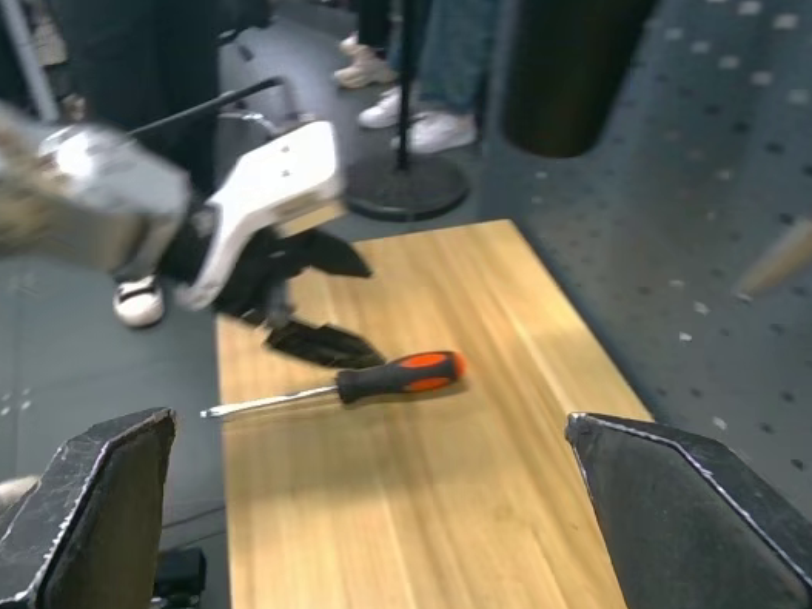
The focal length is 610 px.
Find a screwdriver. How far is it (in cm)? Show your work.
Position in the image: (421, 372)
Opposite edges: (212, 407), (464, 365)
Span in pixels = sqrt((464 - 212)**2 + (407 - 365)**2) = 255 px
Physical span ~ 17.7 cm
Depth = focal length * physical span / span in pixels = 610 * 17.7 / 255 = 42.3 cm
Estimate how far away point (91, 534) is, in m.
0.07
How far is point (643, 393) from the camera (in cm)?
41.8
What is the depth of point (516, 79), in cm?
32.6
